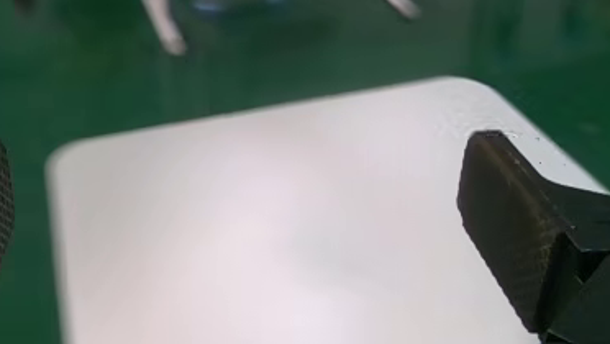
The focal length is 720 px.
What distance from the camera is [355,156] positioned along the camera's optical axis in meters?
0.866

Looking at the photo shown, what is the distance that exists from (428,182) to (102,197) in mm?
365

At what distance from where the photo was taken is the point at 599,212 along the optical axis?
12.5 centimetres

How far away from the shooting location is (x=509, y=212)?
0.445ft

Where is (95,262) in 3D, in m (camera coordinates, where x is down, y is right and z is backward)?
(0.091, -0.209, -0.698)

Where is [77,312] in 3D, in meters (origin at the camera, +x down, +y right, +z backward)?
(0.131, -0.212, -0.651)

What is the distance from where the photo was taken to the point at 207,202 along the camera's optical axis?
2.573ft

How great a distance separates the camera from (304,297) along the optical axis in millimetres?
690

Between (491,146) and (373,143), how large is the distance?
74.5 centimetres

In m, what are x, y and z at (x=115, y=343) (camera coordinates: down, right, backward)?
(0.152, -0.169, -0.627)

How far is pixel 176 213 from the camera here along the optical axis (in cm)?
76.5

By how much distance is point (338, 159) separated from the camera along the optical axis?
85.7 cm

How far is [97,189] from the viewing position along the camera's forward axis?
78.7 cm

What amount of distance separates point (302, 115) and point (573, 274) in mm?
814

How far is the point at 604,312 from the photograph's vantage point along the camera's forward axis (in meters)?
0.098
